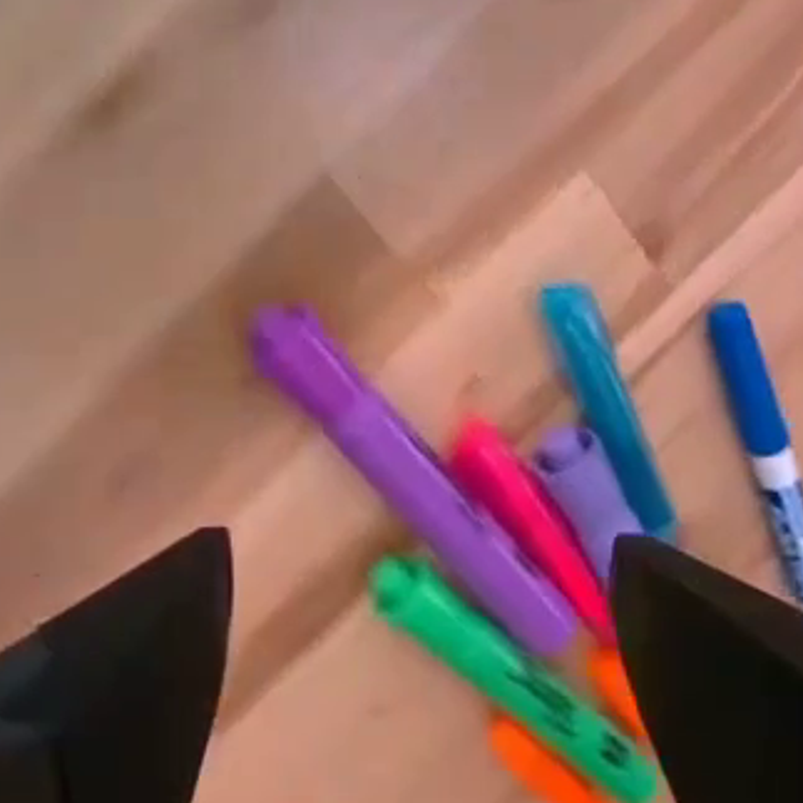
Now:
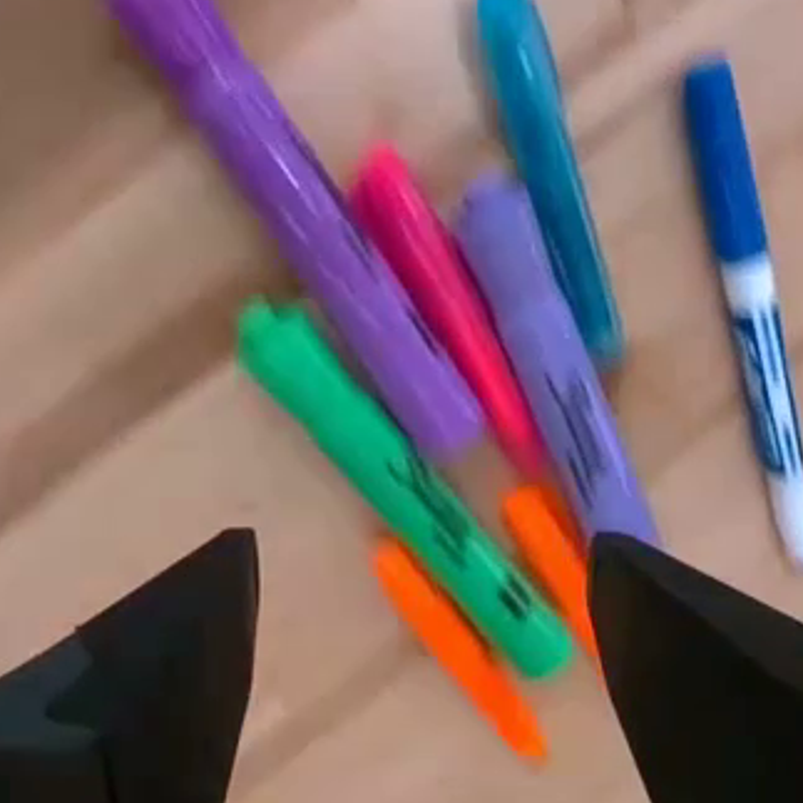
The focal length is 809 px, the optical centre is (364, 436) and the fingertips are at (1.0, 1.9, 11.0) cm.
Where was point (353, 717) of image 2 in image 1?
out of view
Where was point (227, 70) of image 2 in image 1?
[360, 403]
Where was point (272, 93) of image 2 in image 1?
[388, 402]
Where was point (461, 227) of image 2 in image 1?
[543, 469]
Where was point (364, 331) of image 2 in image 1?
[478, 574]
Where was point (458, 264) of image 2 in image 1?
[545, 501]
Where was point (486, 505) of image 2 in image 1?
[582, 682]
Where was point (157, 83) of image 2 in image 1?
[291, 403]
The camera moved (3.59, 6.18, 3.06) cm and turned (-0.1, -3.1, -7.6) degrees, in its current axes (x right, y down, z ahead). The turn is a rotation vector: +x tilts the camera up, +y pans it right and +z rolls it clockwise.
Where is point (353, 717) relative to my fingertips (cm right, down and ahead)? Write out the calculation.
Same point in image 1: out of view, so can't triangulate
Depth by eye ~ 22.5 cm
Right of the camera = (x - centre x) * depth / focal length = (353 - 364) * 22.5 / 809 = -0.3 cm
Down from the camera = (y - centre y) * depth / focal length = (717 - 436) * 22.5 / 809 = 7.8 cm
Offset = (right, down, depth) - fingertips = (-0.3, 7.8, 22.5) - (1.0, 1.9, 11.0) = (-1.3, 5.9, 11.5) cm
Would the fingertips close on that exact spot? no
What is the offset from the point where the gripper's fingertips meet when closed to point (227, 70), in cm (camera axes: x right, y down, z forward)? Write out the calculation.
Same point in image 1: (360, 403)
Lens distortion: small
Without the rotation = (360, 403) rotated by (0.1, 3.1, 7.6) degrees = (408, 404)
Shift in y = 404 - 70 = 334 px
Pixels from centre = 404 - 436 = -32 px
Depth = (focal length * move down - pixels from centre * move ahead) / shift = (809 * 6.18 - (-32) * 3.06) / 334 = (4999.62 - (-97.92)) / 334 = 5097.54 / 334 = 15.3 cm
Right of the camera = (x - centre x) * depth / focal length = (227 - 364) * 15.3 / 809 = -2.6 cm
Down from the camera = (y - centre y) * depth / focal length = (70 - 436) * 15.3 / 809 = -6.9 cm
Offset = (right, down, depth) - fingertips = (-2.6, -6.9, 15.3) - (1.0, 1.9, 11.0) = (-3.6, -8.8, 4.3) cm
Would the fingertips close on that exact spot? no
